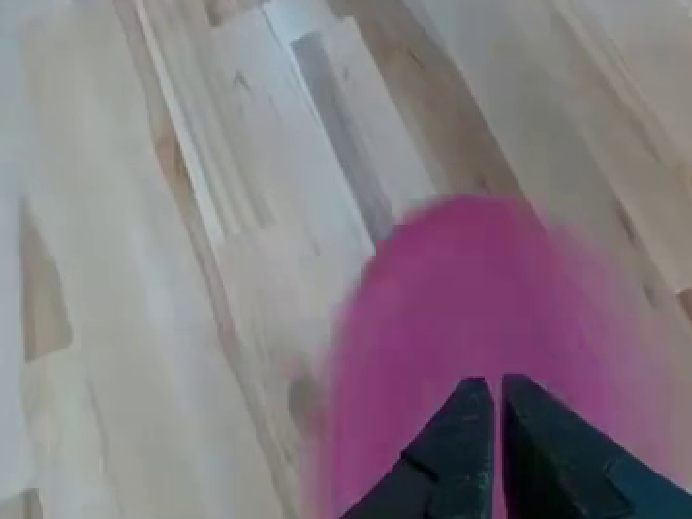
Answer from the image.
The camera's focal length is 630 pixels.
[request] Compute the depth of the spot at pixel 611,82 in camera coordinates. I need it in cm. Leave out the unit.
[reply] 34.8
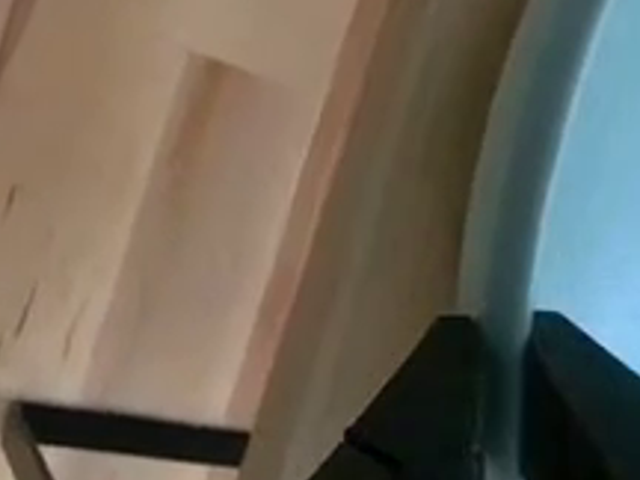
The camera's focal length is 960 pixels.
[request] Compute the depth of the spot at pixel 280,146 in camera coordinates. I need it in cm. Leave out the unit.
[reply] 28.4
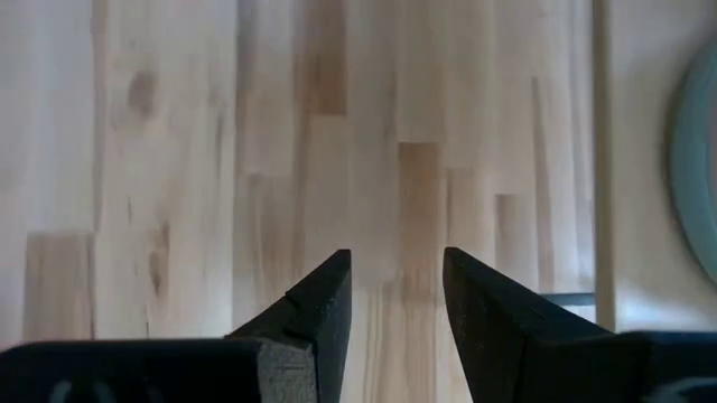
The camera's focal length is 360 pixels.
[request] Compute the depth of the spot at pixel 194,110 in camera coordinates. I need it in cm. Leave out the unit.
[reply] 27.2
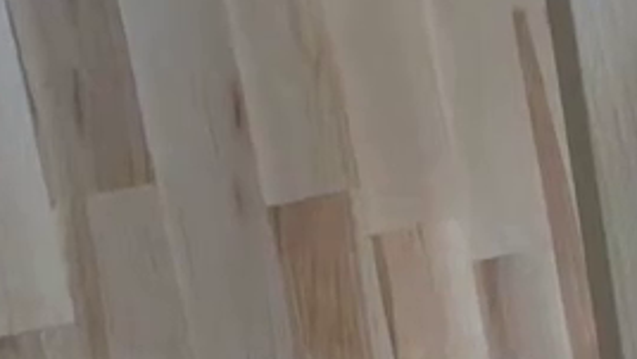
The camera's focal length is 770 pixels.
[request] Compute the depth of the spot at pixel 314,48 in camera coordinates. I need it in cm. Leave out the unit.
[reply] 35.0
